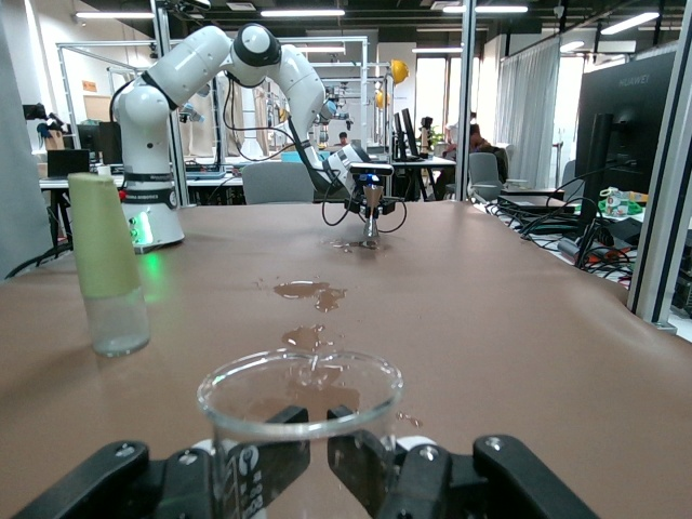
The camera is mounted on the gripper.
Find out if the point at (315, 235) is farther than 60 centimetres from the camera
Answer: Yes.
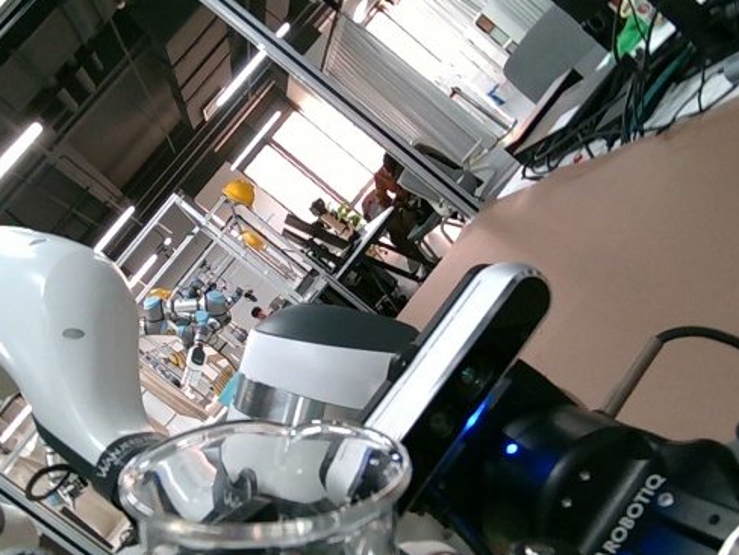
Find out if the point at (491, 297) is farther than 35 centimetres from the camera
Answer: No.
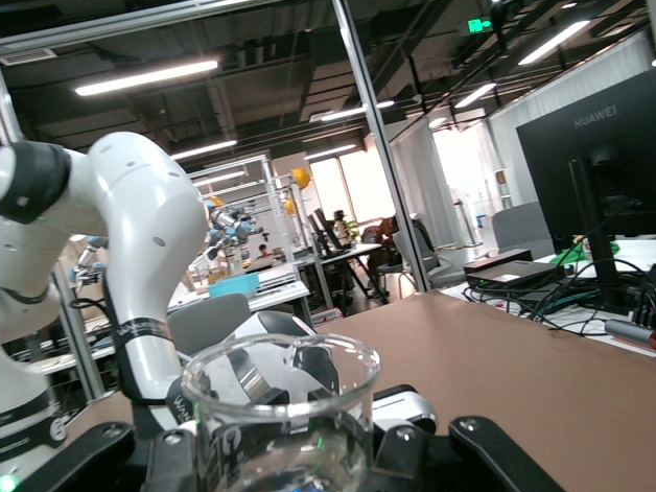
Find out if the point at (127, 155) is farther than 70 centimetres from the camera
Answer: No.
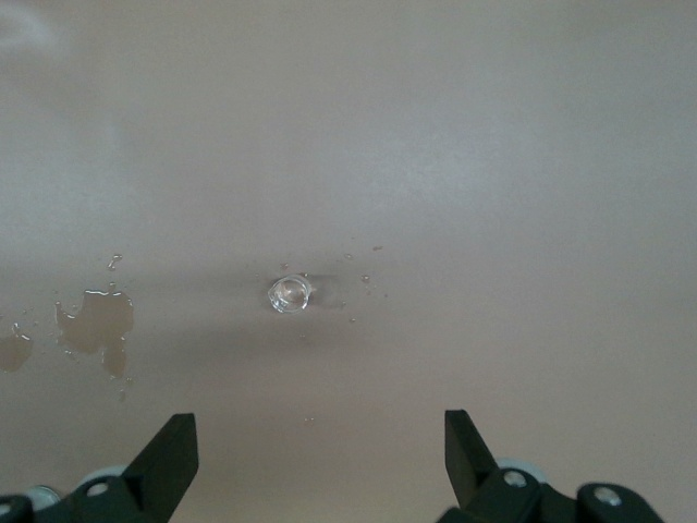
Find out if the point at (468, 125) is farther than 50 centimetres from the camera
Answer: Yes.
